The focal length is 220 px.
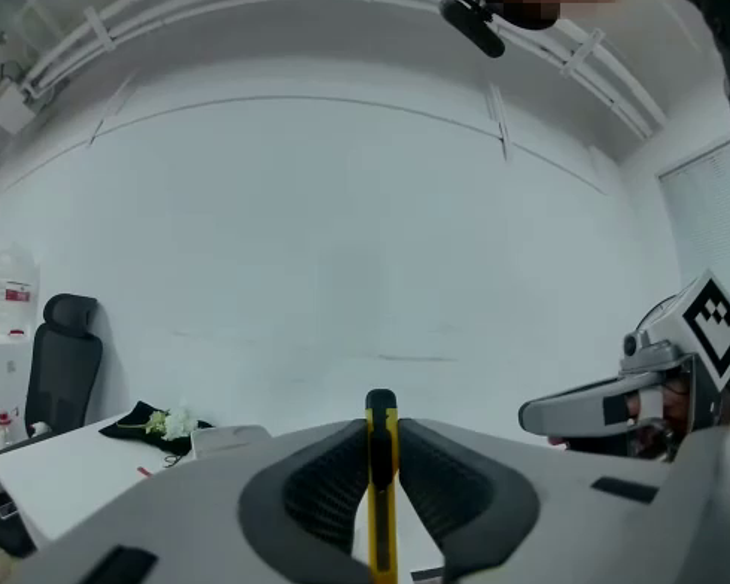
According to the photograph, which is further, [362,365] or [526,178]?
[526,178]

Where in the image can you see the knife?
(382,528)

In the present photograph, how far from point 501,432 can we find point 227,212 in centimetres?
132.6

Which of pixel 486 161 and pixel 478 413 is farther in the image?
pixel 486 161

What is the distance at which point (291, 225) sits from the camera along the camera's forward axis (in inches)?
29.70

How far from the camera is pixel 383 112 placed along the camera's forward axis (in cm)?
88.8

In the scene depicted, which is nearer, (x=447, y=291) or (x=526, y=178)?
(x=447, y=291)

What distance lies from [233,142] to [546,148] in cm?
162.0

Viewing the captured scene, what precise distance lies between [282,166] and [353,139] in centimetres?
30.7

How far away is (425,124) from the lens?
0.895 m

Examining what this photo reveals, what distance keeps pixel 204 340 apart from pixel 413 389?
0.718m

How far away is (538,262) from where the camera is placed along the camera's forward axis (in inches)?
32.27

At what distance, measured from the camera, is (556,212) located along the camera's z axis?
0.887 meters

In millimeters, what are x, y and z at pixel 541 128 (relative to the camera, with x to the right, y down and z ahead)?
(1070, -1056, 1012)

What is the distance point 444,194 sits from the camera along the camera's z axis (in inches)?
32.62

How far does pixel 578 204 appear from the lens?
92.4cm

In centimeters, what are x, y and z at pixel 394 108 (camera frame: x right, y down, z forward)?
(12.1, -86.6, 90.0)

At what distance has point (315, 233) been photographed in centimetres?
75.6
